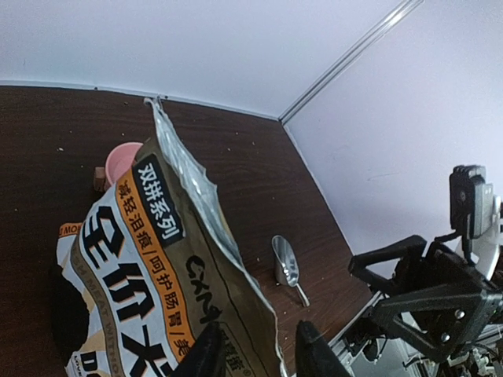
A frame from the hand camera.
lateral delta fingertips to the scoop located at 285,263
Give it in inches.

right: 2.0 inches

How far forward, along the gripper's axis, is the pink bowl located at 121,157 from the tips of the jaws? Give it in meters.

0.346 meters

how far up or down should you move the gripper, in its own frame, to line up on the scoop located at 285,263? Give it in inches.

down: 9.7 inches

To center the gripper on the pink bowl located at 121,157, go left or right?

left

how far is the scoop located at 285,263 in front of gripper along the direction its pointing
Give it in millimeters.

351 millimeters

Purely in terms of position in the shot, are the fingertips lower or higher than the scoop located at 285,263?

lower

